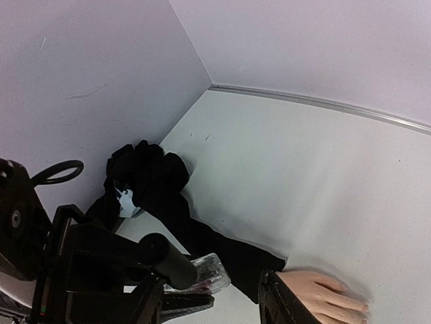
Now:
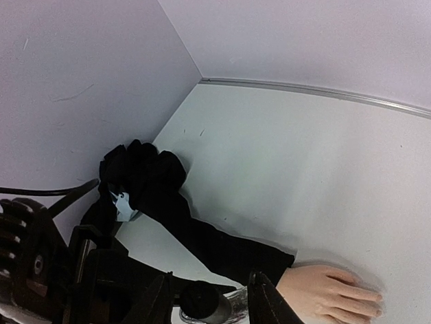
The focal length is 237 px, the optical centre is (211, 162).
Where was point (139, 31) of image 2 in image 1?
[153, 35]
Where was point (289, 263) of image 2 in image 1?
[280, 267]
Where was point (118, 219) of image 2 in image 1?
[121, 215]
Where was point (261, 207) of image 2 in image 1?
[258, 212]
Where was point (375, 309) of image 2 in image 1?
[361, 318]
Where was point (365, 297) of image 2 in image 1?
[351, 306]
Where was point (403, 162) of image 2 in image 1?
[400, 176]
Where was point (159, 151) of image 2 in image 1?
[165, 153]
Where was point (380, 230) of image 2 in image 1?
[372, 241]
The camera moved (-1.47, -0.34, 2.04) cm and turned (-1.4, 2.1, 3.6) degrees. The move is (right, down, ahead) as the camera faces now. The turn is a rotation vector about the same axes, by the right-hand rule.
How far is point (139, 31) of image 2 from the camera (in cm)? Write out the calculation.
Match in image 1: (153, 35)
Lens distortion: too large to triangulate
Estimated depth ≈ 58.7 cm
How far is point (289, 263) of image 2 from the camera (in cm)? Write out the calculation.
Match in image 1: (280, 267)
Lens distortion: too large to triangulate
Estimated depth ≈ 34.0 cm
